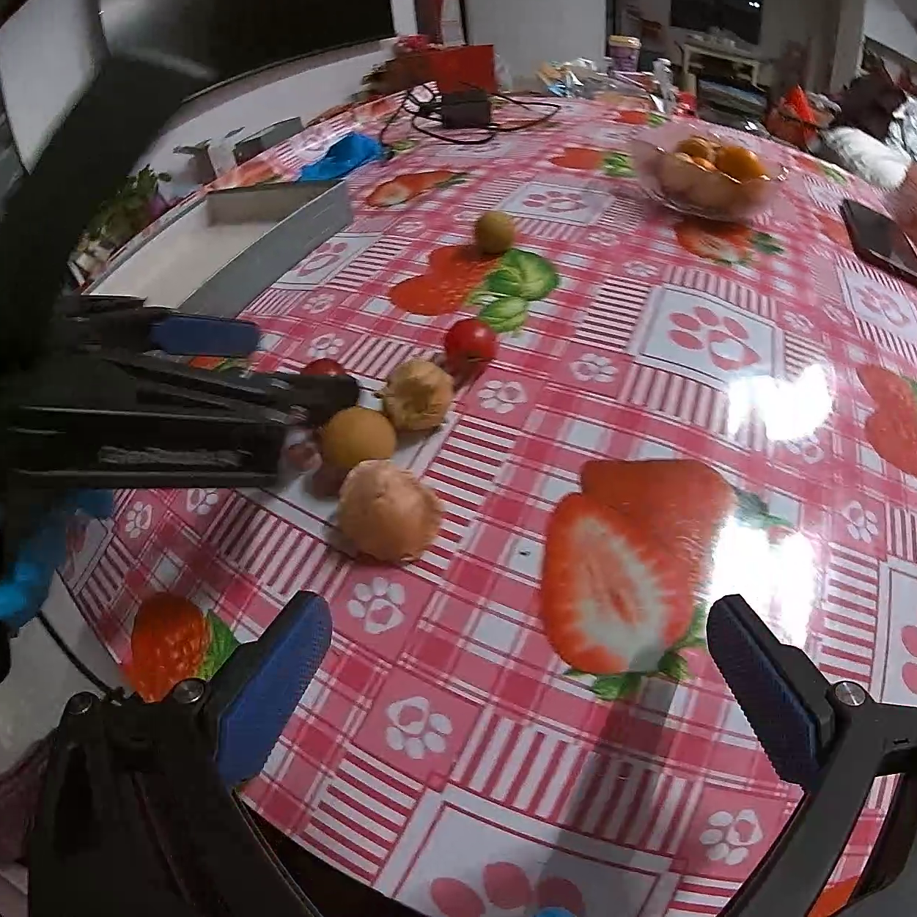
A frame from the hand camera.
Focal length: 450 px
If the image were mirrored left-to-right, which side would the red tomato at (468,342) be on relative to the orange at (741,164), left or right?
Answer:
right
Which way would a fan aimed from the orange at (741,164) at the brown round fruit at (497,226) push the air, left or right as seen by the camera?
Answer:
left
